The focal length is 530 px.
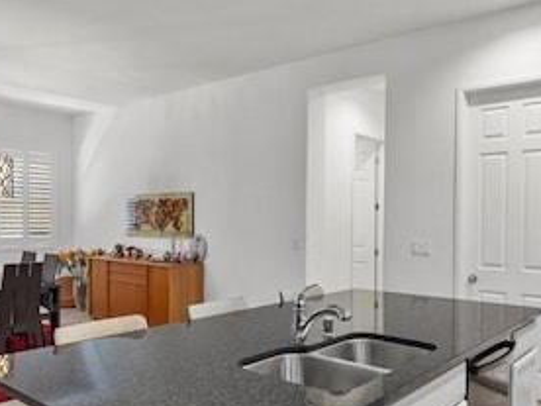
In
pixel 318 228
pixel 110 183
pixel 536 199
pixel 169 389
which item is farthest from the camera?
pixel 110 183

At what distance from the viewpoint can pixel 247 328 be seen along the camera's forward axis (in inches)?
86.4

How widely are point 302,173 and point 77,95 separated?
11.0 ft

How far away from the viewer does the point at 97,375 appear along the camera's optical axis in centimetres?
155

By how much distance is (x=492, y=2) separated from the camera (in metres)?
3.66

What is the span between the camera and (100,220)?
754 centimetres

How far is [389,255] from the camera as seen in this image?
435 centimetres

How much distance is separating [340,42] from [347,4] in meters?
0.82

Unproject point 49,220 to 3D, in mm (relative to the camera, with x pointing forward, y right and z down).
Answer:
(7614, -3095, 266)

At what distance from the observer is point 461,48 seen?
4.01 metres

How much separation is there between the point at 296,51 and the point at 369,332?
11.1ft

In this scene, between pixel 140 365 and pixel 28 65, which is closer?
pixel 140 365

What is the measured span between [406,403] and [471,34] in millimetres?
3266

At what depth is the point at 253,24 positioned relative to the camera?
13.8ft

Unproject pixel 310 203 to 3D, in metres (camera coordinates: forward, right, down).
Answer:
(5.06, 0.39, 0.01)

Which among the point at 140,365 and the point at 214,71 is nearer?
the point at 140,365

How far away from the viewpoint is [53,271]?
16.2ft

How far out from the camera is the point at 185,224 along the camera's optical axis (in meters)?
6.27

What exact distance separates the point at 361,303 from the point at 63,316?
206 inches

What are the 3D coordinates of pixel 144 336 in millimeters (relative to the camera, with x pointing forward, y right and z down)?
(2061, -487, 521)

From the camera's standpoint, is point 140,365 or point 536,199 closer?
point 140,365

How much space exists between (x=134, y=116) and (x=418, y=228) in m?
4.35

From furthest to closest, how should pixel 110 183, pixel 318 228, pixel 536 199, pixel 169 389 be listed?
pixel 110 183
pixel 318 228
pixel 536 199
pixel 169 389
